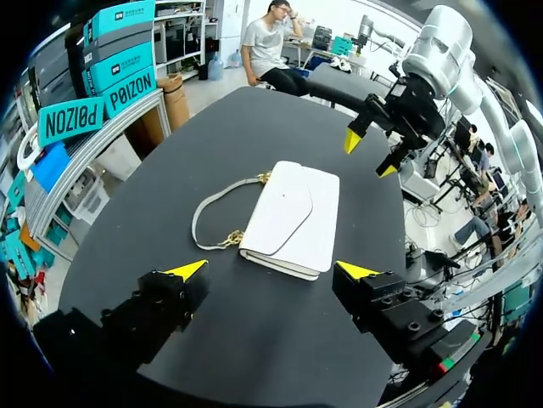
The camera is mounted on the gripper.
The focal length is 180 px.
(1) How far would I have to move to get from pixel (380, 187) to the white flap handbag at (292, 216) in a straight line?
A. 0.324 m
B. 0.213 m
C. 0.092 m
D. 0.140 m
Solution: A
(2) What depth would a depth sensor at the camera report for the white flap handbag at (292, 216)?
A. 0.289 m
B. 0.142 m
Solution: A
(3) Find the distance between pixel (214, 71) and the camera.
A. 4.848 m
B. 8.451 m
C. 1.596 m
D. 2.782 m
Solution: D
(4) Give me the depth of pixel (299, 52).
A. 1.658 m
B. 3.220 m
Solution: B
(5) Looking at this photo, is pixel (359, 279) or pixel (380, 187) farther from where the picture was taken?
A. pixel (380, 187)
B. pixel (359, 279)
Solution: A
(6) Let me know the depth of pixel (373, 216).
A. 0.382 m
B. 0.685 m
Solution: A
(7) If you measured from the camera, would pixel (288, 91) or pixel (358, 101) be closer?
A. pixel (358, 101)
B. pixel (288, 91)
Solution: A
